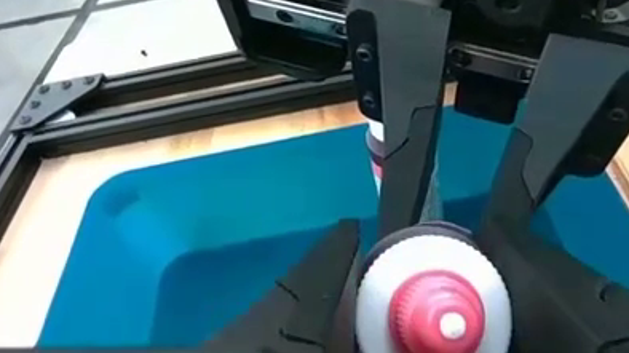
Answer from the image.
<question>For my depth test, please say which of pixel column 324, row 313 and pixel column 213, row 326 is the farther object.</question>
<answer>Pixel column 213, row 326, by depth.</answer>
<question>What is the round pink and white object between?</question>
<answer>The black gripper fingers</answer>
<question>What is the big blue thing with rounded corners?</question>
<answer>A plastic bin or tray</answer>
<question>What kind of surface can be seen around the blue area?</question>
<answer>A light wood-look surface</answer>
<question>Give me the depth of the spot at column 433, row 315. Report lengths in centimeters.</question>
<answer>7.7cm.</answer>
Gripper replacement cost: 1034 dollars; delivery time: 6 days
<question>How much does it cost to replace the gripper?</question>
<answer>Replacing the gripper costs 1034 dollars.</answer>
